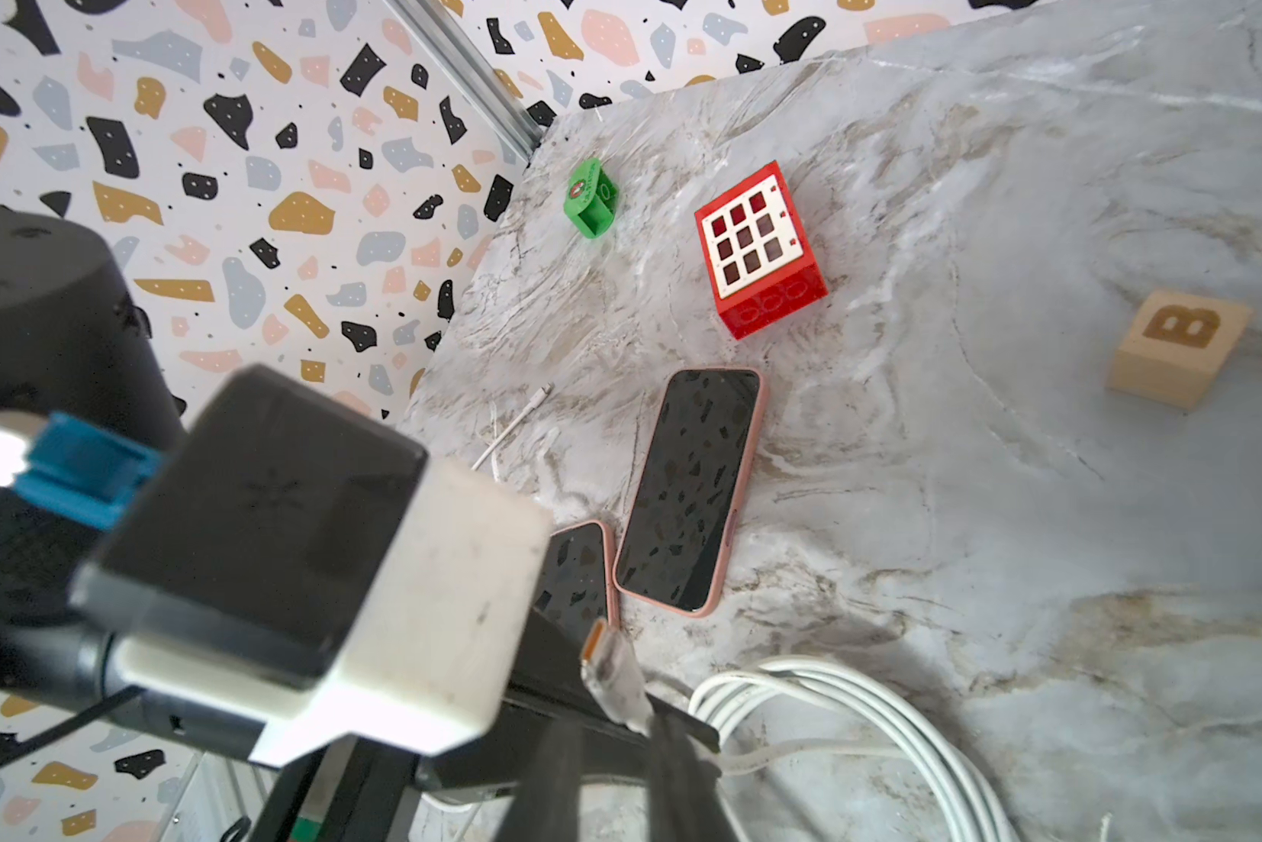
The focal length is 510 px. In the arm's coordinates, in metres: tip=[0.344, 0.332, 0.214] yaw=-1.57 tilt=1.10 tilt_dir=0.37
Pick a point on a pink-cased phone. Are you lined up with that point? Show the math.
Pink-cased phone: at (761, 398)
Spot straight below the gripper: (619, 743)
Gap right in the image ~ -0.017 m (measured parallel to the ground, though from here the point appears right of the landing spot)
Gap up in the image ~ 0.181 m
Image right, in the arm's axes = (cos(yaw), sin(yaw)) = (cos(-1.57), sin(-1.57)) = (0.001, -1.000)
Image up, in the arm's axes = (-sin(yaw), cos(yaw)) = (1.000, 0.001)
Move = gap right * image right + gap up * image up = -0.017 * (0.001, -1.000) + 0.181 * (1.000, 0.001) = (0.181, 0.017) m
Target = tip + move = (0.344, 0.332) + (0.181, 0.017) = (0.525, 0.349) m
Distance to move = sqrt(0.181**2 + 0.017**2) = 0.182 m
Lined up (within 0.02 m)? 0.182 >= 0.02, so no
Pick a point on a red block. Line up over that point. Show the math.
Red block: at (766, 277)
Spot straight below the gripper: (619, 743)
Gap right in the image ~ 0.005 m
Gap up in the image ~ 0.244 m
Image right, in the arm's axes = (cos(yaw), sin(yaw)) = (cos(-1.57), sin(-1.57)) = (0.001, -1.000)
Image up, in the arm's axes = (-sin(yaw), cos(yaw)) = (1.000, 0.001)
Move = gap right * image right + gap up * image up = 0.005 * (0.001, -1.000) + 0.244 * (1.000, 0.001) = (0.244, -0.005) m
Target = tip + move = (0.344, 0.332) + (0.244, -0.005) = (0.588, 0.327) m
Distance to move = sqrt(0.244**2 + (-0.005)**2) = 0.244 m
Lined up before the move (within 0.02 m)? 0.244 >= 0.02, so no
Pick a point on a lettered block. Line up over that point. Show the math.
Lettered block: at (1183, 334)
Spot straight below the gripper: (619, 743)
Gap right in the image ~ 0.153 m
Gap up in the image ~ 0.133 m
Image right, in the arm's axes = (cos(yaw), sin(yaw)) = (cos(-1.57), sin(-1.57)) = (0.001, -1.000)
Image up, in the arm's axes = (-sin(yaw), cos(yaw)) = (1.000, 0.001)
Move = gap right * image right + gap up * image up = 0.153 * (0.001, -1.000) + 0.133 * (1.000, 0.001) = (0.133, -0.153) m
Target = tip + move = (0.344, 0.332) + (0.133, -0.153) = (0.477, 0.179) m
Distance to move = sqrt(0.133**2 + (-0.153)**2) = 0.203 m
Lined up before the move (within 0.02 m)? 0.203 >= 0.02, so no
